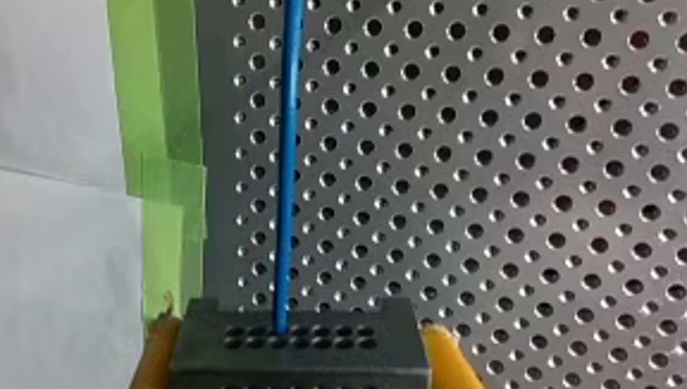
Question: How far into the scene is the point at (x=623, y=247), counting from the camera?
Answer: The point at (x=623, y=247) appears at a camera distance of 14.6 in.

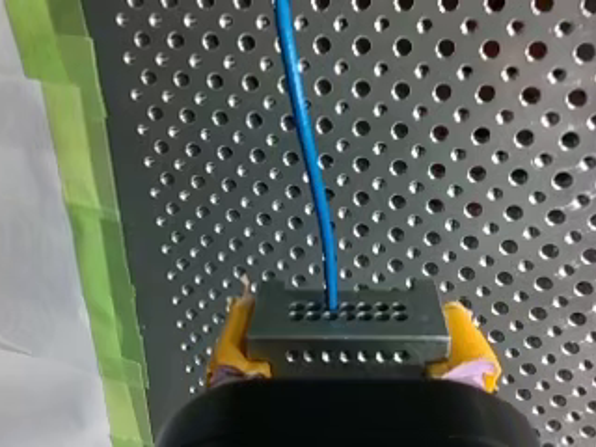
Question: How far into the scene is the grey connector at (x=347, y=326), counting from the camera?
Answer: The grey connector at (x=347, y=326) appears at a camera distance of 4.4 in.

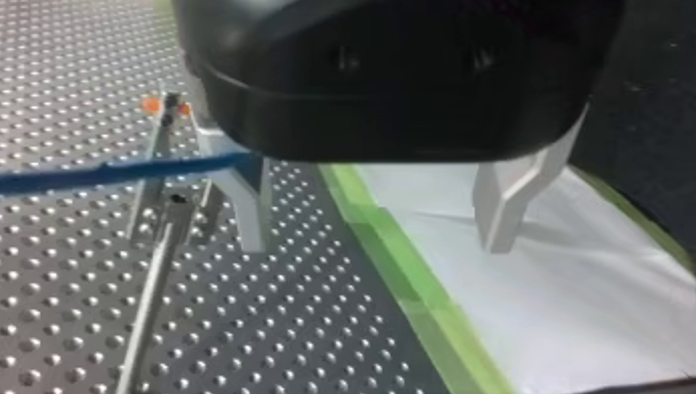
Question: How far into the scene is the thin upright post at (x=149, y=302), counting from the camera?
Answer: The thin upright post at (x=149, y=302) appears at a camera distance of 9.9 in.

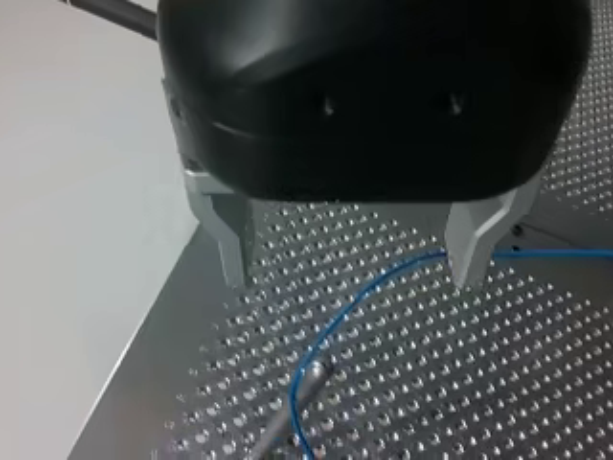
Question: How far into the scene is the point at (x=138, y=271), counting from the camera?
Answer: The point at (x=138, y=271) appears at a camera distance of 17.8 in.

